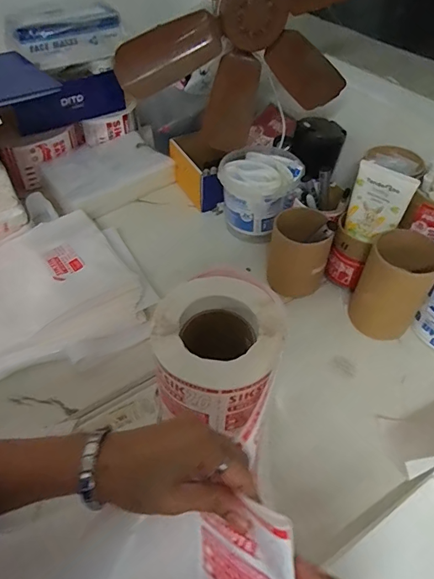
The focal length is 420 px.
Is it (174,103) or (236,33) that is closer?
(236,33)

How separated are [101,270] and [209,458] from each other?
368 millimetres

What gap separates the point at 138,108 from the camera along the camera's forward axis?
2.738 feet

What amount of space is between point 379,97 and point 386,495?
1.705 feet

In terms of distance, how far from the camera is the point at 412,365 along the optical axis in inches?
22.06

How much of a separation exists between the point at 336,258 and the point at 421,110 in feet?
0.76

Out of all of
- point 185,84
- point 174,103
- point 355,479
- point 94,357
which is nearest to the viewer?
point 355,479

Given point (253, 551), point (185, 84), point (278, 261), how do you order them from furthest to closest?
1. point (185, 84)
2. point (278, 261)
3. point (253, 551)

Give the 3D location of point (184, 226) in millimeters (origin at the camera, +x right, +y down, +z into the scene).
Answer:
(-58, -112, 731)

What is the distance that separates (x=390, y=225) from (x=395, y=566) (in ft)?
1.23

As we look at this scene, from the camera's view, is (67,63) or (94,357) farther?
(67,63)

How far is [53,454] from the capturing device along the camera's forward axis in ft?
1.01

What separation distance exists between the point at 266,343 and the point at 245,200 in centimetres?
28.8

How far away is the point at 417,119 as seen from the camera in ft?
1.94

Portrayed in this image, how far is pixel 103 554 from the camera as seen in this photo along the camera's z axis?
315mm

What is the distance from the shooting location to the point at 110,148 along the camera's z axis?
80.1 cm

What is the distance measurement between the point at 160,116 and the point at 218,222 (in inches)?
12.32

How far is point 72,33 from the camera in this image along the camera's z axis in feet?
2.18

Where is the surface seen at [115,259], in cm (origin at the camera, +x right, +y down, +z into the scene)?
(-14.7, -4.4, 59.6)

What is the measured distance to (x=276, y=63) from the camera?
20.67 inches

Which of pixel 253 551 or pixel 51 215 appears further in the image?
pixel 51 215

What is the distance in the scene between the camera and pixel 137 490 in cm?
28.0

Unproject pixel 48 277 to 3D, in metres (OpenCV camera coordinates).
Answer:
(-0.242, -0.018, 0.589)
